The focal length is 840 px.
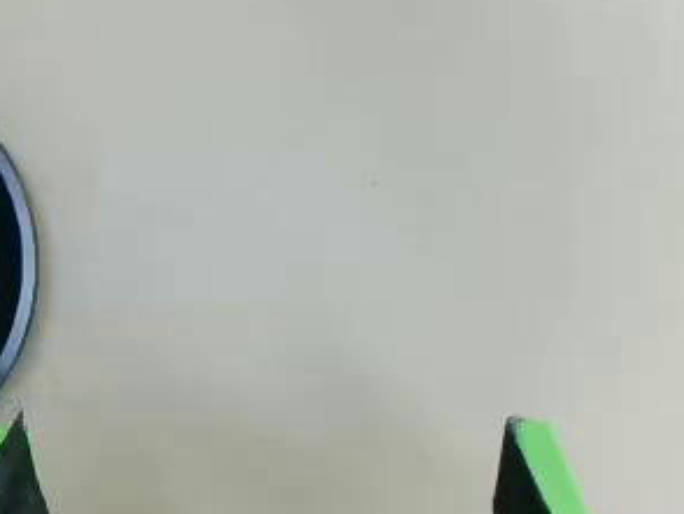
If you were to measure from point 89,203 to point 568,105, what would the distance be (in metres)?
0.16

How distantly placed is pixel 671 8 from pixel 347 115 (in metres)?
0.14

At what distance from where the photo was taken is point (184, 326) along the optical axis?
0.25 m

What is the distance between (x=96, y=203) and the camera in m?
0.25

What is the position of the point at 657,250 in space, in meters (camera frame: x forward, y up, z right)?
(0.288, 0.002, 0.112)

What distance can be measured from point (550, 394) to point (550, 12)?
0.435 ft

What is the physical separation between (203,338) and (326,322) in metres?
0.04

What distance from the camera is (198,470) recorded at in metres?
0.24

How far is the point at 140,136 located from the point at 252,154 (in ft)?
0.12

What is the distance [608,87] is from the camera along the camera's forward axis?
29.0 cm

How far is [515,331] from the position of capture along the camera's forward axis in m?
0.27

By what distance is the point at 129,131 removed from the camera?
0.25 meters

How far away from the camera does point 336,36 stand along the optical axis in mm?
268

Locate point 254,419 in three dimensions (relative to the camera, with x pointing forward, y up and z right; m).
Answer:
(0.250, -0.049, -0.026)

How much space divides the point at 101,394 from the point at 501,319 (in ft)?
0.42

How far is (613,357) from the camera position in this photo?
0.917ft

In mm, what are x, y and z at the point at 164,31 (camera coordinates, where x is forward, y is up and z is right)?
(256, 71, -56)

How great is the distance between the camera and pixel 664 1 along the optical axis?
0.30 metres
